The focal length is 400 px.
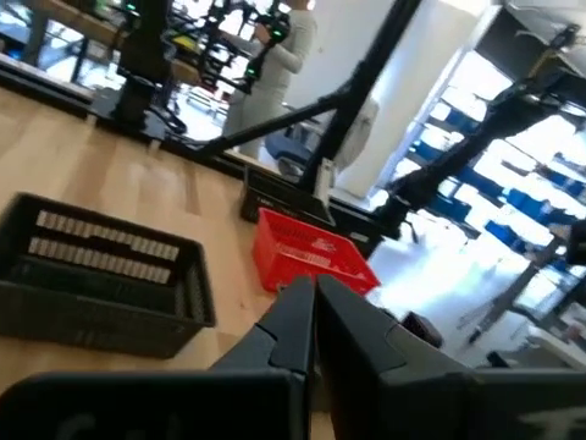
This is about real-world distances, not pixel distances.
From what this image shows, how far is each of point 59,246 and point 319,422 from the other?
26.3 cm

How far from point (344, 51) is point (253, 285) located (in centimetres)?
374.0

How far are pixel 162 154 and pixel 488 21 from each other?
3.986 m

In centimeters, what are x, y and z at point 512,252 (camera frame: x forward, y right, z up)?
(342.3, 185.7, -27.7)

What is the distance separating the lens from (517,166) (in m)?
3.392

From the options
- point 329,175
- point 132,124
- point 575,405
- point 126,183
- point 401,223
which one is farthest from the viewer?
point 401,223

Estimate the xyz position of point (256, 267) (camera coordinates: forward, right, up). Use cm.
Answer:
(50.0, -4.6, -6.0)

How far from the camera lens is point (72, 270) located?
0.331 m

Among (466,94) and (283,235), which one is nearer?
(283,235)

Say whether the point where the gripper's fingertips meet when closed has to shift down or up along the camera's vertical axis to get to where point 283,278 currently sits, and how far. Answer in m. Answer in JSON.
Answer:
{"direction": "down", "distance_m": 0.047}

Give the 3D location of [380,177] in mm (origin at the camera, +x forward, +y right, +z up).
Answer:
(4305, 930, 451)

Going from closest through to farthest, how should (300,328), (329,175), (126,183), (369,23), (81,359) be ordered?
(300,328) → (81,359) → (126,183) → (329,175) → (369,23)

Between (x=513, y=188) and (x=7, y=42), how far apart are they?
374.3cm

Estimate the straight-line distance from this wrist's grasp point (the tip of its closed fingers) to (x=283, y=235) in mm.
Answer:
459

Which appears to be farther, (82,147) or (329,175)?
(329,175)

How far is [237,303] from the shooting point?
413 millimetres

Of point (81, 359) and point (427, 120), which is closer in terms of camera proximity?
point (81, 359)

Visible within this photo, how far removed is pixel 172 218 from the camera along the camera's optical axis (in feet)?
1.652

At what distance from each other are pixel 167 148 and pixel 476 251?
3479mm

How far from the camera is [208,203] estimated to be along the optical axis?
0.596 metres

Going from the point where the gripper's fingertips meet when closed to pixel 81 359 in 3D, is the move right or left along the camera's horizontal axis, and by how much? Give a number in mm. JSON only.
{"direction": "left", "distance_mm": 152}

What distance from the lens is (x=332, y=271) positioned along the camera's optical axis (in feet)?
1.563

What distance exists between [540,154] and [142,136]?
3.518 m

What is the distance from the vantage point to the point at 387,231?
95.5 cm

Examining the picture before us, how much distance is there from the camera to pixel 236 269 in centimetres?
47.3

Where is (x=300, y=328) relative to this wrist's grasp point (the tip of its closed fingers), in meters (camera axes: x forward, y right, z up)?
(-0.037, -0.004, 0.000)

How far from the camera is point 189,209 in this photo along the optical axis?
0.549m
